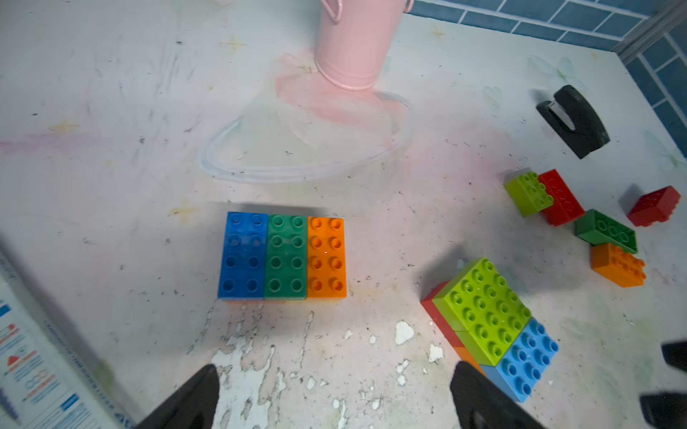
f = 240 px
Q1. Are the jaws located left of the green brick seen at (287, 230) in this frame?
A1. no

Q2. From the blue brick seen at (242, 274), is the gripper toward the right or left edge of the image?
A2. right

